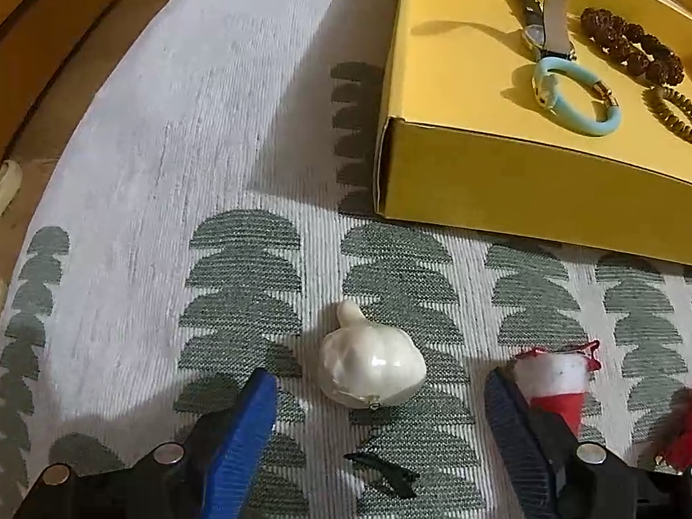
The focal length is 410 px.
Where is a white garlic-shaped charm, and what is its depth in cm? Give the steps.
Location: (372, 364)
Opposite edges: (322, 339), (415, 393)
Apparent span = √((415 − 322)² + (393 − 339)²) = 108 px
Physical span ≈ 3.4 cm
Depth = focal length × physical span ÷ apparent span = 410 × 3.4 ÷ 108 = 12.9 cm
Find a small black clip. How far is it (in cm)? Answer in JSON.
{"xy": [399, 481], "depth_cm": 12.5}
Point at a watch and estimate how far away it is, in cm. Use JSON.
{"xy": [552, 12], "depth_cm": 20.8}
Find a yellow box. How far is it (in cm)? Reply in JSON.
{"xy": [505, 197], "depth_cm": 14.7}
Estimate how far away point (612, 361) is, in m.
0.162
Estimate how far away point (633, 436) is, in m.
0.148
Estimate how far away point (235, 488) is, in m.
0.079
